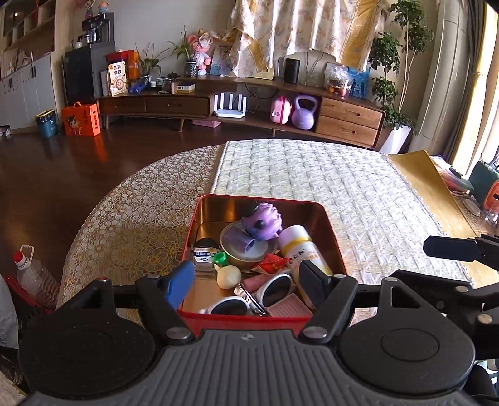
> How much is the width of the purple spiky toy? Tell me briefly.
4.7 cm
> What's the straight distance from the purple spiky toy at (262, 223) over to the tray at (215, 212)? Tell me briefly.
It comes to 8.7 cm.
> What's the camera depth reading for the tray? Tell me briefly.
I'd say 33.5 cm.
